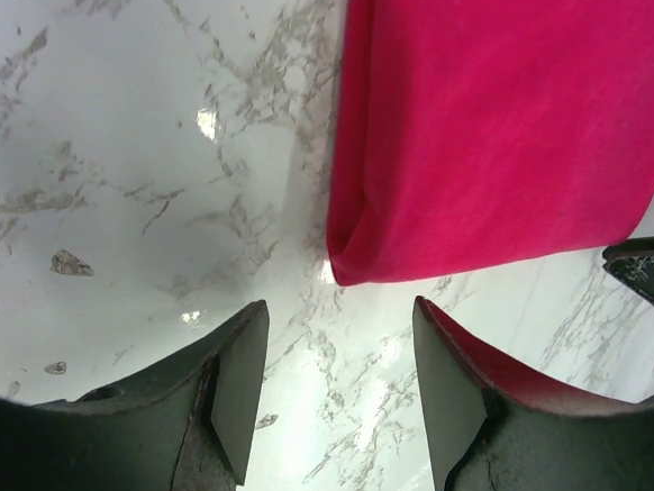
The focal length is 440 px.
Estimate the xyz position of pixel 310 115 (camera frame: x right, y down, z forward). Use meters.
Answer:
(-0.005, -0.041, 0.141)

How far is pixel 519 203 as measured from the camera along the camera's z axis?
18.0cm

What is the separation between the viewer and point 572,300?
11.66 inches

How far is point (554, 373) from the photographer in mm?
332

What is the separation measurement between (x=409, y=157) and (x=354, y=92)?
2.7 centimetres

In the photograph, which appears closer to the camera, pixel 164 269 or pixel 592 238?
pixel 164 269

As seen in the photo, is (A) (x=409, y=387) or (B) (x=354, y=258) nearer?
(B) (x=354, y=258)

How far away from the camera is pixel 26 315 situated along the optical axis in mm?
121

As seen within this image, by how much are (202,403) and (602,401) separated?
0.068m

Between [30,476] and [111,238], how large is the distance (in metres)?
0.091

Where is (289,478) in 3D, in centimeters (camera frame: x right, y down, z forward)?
(-1.8, 11.3, 21.0)

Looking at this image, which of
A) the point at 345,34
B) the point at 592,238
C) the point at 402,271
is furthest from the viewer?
the point at 592,238

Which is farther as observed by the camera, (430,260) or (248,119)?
(430,260)

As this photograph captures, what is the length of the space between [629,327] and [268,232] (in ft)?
1.260

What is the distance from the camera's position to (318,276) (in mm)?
169

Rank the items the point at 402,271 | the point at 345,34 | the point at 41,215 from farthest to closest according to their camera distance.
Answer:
the point at 402,271 > the point at 345,34 > the point at 41,215

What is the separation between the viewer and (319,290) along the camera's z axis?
17.2cm

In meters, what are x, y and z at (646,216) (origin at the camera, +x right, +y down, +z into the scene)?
(0.229, -0.021, 0.305)

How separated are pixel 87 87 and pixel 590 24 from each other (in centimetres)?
17.3

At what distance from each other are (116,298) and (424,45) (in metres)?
0.118

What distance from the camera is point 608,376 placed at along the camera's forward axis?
16.03 inches

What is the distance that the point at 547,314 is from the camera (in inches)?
11.19

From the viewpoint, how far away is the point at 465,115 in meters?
0.147
